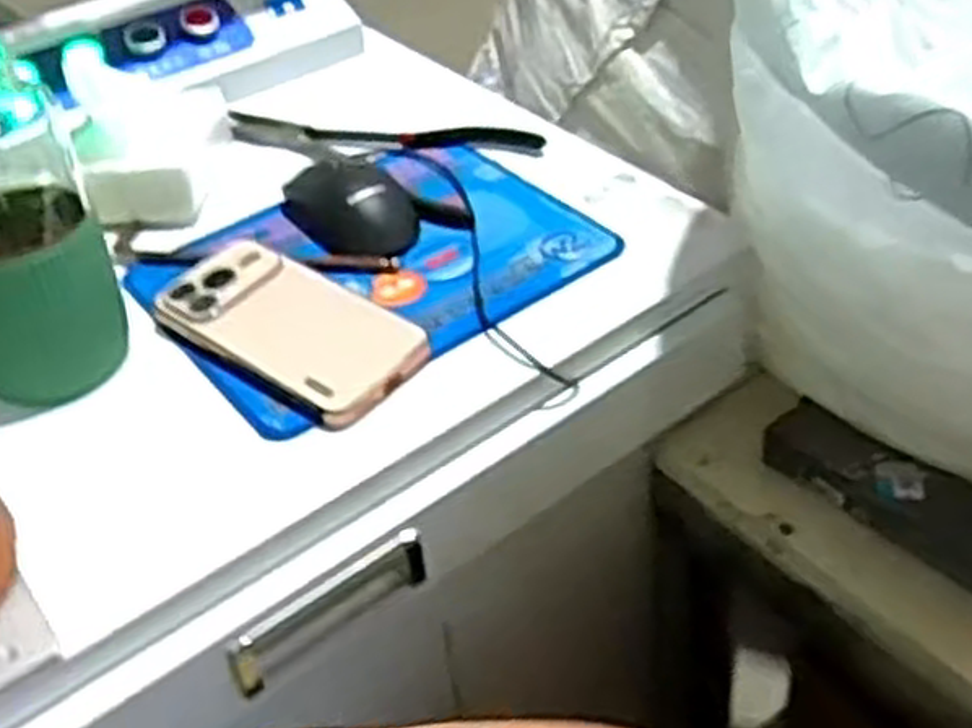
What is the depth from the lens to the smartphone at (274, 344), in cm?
64.9
